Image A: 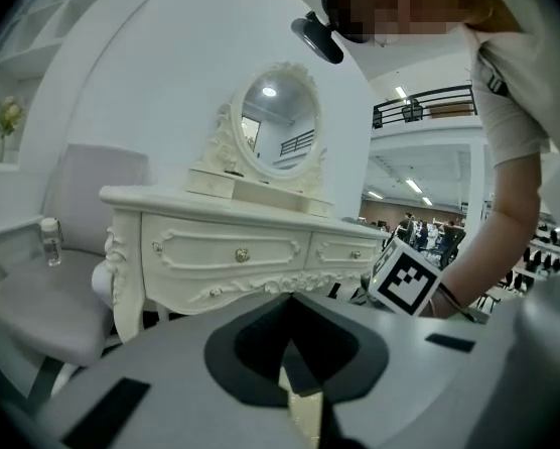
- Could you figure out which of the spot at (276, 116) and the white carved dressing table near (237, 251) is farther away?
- the spot at (276, 116)
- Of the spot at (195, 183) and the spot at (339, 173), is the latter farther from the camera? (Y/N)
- Y
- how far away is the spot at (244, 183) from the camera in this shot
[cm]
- 58.6 cm
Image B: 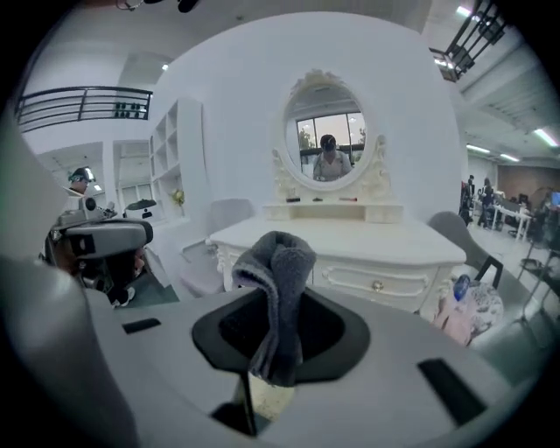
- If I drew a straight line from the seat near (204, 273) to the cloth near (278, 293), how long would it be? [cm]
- 95.9 cm
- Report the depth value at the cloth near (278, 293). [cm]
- 8.8 cm
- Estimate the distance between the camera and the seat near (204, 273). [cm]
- 80.7 cm
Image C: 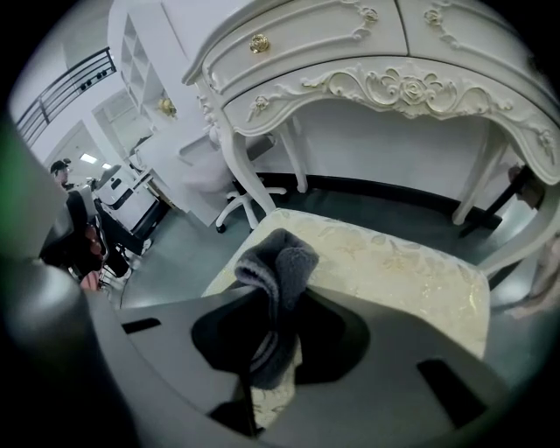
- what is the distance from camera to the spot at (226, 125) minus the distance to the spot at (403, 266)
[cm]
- 21.3 cm
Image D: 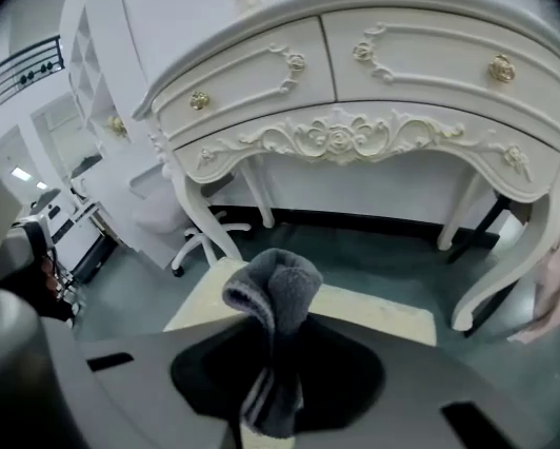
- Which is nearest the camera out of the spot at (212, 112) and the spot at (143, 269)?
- the spot at (212, 112)
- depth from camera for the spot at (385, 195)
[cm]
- 61.8 cm
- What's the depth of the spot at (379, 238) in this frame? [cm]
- 71.1 cm
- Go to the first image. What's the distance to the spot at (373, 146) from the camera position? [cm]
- 259.8 cm
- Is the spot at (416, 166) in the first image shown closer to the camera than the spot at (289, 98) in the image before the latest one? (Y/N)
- N
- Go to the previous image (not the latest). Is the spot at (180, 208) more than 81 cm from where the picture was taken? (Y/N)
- Y
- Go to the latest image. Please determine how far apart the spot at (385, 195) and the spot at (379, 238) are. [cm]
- 22.2 cm
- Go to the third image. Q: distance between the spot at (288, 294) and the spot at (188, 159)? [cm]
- 99.6 cm
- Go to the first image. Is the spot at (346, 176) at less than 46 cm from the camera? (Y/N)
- N
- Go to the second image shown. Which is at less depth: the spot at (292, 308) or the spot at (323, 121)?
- the spot at (292, 308)
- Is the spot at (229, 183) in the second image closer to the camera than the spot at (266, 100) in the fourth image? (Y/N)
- N
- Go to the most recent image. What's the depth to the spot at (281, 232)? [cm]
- 92.7 cm
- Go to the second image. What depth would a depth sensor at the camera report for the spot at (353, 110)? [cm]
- 52.3 cm
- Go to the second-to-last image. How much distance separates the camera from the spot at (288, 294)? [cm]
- 8.7 cm
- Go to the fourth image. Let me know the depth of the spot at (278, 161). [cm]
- 73.5 cm
